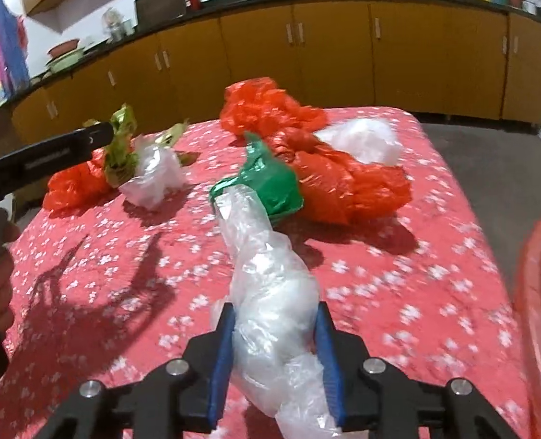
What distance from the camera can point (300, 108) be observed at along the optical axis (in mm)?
331

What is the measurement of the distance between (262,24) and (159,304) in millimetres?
1503

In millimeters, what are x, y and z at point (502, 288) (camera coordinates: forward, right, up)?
(143, 150, -42)

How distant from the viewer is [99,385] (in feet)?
0.202

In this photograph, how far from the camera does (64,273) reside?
0.231 metres

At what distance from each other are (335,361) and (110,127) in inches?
8.62

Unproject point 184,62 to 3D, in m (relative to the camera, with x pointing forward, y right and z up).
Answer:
(1.442, -0.484, 0.893)

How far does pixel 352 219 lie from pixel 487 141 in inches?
61.96

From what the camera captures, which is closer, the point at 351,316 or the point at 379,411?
the point at 379,411

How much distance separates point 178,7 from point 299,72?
3.635 feet

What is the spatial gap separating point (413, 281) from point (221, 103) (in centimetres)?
163.5

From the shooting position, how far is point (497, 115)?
4.145ft

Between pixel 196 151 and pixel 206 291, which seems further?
pixel 196 151

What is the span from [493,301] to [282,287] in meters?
0.137

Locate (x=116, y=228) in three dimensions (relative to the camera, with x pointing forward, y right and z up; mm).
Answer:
(269, -156, -7)

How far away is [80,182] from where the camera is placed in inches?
11.75

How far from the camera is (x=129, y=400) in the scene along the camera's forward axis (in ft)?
0.205

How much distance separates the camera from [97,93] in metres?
1.614

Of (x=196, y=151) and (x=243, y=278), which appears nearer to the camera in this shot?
(x=243, y=278)

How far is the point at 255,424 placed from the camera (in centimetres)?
11.6

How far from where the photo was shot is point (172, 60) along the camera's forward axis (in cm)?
143.7

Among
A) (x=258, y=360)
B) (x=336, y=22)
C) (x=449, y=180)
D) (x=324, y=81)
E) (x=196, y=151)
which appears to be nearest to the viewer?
(x=258, y=360)

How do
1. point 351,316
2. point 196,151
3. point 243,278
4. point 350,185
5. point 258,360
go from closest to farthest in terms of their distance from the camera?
point 258,360, point 243,278, point 351,316, point 350,185, point 196,151
